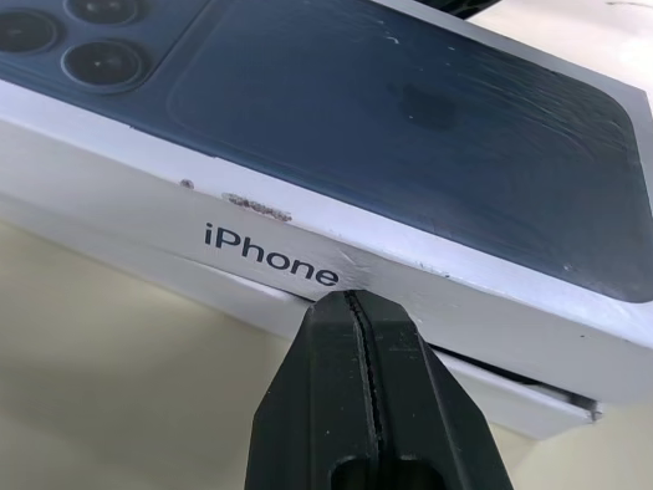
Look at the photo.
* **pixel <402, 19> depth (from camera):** 5 in
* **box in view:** yes
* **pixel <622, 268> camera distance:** 4 in
